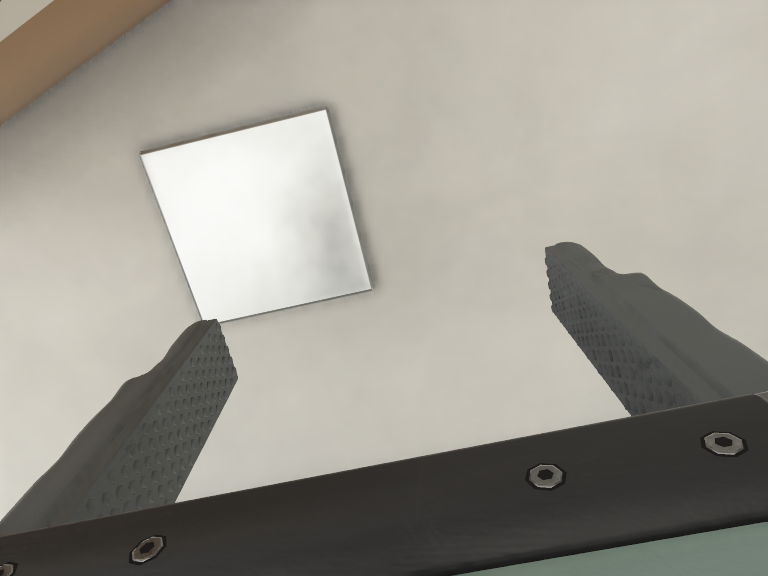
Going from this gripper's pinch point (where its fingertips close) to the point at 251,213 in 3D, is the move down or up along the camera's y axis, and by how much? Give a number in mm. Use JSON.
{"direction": "up", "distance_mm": 48}

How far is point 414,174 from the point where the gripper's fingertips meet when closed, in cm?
12.0

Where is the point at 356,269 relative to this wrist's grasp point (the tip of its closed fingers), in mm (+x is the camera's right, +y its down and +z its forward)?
(-15, -19, 111)

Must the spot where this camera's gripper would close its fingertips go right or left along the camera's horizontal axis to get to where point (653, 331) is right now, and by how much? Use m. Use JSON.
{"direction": "right", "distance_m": 0.055}

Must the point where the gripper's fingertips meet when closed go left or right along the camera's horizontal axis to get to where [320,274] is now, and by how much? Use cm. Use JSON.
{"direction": "left", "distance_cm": 3.5}

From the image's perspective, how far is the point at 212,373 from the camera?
17.1 cm

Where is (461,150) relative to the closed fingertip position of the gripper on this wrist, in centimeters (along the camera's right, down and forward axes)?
(3.9, -7.9, 9.4)

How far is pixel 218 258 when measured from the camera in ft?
0.965

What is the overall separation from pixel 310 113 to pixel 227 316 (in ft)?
0.392

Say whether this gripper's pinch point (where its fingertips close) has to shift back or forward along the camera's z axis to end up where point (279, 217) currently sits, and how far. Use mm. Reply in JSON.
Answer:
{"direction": "forward", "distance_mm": 101}

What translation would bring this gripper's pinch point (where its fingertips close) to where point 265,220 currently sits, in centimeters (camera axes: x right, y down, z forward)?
(-6.2, -4.5, 10.2)

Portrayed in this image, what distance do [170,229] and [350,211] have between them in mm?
96

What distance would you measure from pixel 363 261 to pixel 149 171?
11.8 centimetres

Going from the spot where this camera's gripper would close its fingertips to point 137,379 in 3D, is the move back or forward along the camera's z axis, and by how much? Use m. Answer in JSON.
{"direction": "back", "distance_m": 0.036}

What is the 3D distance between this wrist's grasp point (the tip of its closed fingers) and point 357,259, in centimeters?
11.2

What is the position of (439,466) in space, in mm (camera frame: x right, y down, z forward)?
(7, 23, 71)

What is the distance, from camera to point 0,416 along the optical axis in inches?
13.17

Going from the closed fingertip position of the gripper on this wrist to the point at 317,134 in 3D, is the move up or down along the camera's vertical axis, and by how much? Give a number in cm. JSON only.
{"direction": "up", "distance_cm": 8.5}

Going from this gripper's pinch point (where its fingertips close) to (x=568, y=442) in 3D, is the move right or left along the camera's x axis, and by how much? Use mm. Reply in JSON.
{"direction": "right", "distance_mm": 23}

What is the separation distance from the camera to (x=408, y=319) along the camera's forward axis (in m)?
0.311
